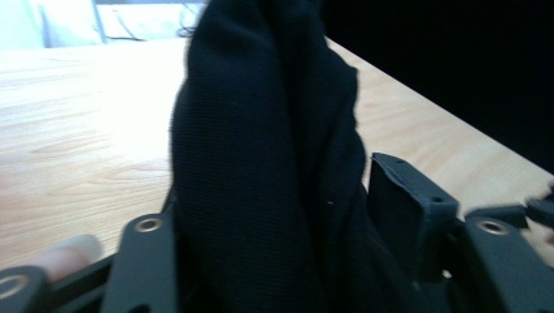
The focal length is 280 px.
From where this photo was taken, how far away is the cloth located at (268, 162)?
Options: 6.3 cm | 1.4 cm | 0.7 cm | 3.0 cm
6.3 cm
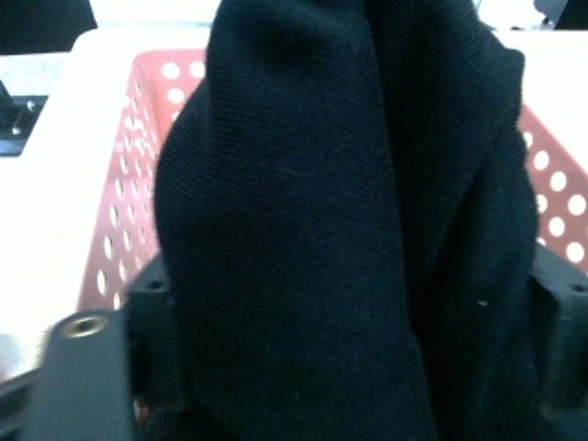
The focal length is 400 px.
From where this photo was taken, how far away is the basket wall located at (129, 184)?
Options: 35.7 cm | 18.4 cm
18.4 cm
